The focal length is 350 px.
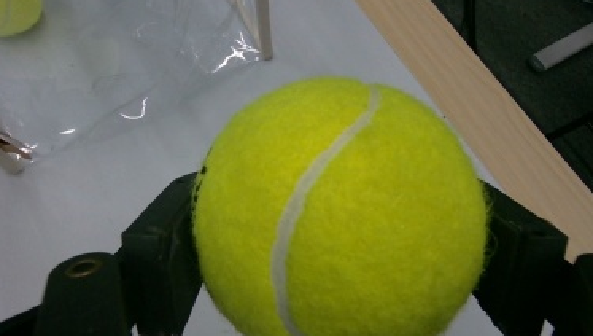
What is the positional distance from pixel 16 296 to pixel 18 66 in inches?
7.57

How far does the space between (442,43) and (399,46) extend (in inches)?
2.06

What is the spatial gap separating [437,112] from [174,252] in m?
0.32

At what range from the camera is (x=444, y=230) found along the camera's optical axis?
0.06m

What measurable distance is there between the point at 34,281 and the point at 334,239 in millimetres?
283

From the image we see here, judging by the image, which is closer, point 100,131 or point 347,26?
point 100,131

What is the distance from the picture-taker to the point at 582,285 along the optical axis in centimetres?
6.0

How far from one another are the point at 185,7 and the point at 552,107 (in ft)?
4.13

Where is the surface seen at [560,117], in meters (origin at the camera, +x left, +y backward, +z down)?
(-0.875, -1.138, -0.169)

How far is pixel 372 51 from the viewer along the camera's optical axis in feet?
1.13

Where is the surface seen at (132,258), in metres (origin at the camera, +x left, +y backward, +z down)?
(0.032, -0.068, 0.018)

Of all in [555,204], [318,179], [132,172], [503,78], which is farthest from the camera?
[503,78]

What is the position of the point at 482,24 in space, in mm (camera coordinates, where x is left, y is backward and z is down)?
(-661, -1226, -509)

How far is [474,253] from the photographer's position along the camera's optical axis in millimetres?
65

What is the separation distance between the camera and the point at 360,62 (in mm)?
338

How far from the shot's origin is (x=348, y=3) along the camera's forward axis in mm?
361

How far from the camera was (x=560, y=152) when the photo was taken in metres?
1.09

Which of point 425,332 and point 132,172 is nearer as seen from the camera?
point 425,332

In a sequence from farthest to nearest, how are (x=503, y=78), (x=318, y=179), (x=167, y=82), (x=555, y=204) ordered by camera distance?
(x=503, y=78) > (x=555, y=204) > (x=167, y=82) > (x=318, y=179)

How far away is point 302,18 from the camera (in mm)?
348

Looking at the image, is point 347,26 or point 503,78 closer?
point 347,26

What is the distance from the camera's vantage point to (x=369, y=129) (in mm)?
62

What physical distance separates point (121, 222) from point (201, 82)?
0.14 m
